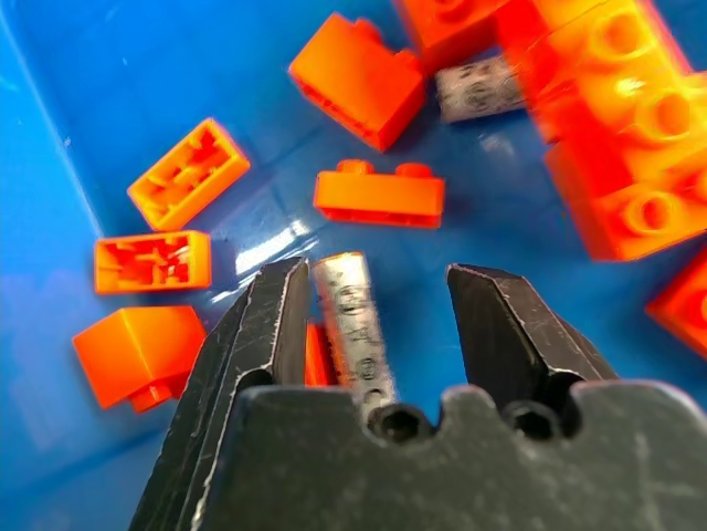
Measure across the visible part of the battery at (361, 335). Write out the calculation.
Physical size ≈ 1.2 cm
Opposite edges: (330, 343), (380, 331)
Size in pixels = √((380 - 330)² + (343 - 331)²) = 51 px
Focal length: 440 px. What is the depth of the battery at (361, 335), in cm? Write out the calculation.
Depth = focal length · physical size / size in pixels = 440 · 1.2 / 51 = 10.4 cm
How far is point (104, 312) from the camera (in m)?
0.12
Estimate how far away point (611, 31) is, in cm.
7.3
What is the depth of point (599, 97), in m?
0.07
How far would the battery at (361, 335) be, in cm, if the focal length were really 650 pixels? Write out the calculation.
Depth = focal length · physical size / size in pixels = 650 · 1.2 / 51 = 15.3 cm
